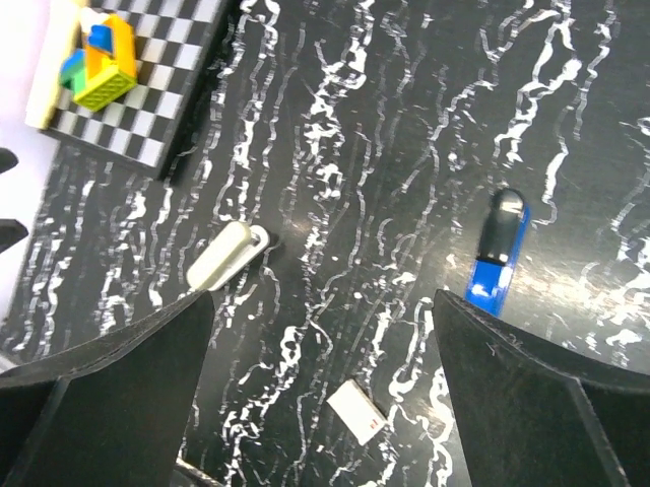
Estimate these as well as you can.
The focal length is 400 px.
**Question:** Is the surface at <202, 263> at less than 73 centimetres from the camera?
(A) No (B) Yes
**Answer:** B

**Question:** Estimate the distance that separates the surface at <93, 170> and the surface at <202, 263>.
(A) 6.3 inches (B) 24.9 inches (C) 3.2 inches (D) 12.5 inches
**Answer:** D

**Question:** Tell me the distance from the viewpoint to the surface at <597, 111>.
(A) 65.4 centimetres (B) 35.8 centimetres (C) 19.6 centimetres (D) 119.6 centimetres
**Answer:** B

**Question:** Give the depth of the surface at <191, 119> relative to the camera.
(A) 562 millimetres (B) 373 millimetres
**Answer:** A

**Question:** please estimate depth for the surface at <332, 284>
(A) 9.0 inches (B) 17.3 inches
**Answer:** B

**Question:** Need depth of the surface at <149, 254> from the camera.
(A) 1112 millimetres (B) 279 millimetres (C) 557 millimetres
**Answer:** C

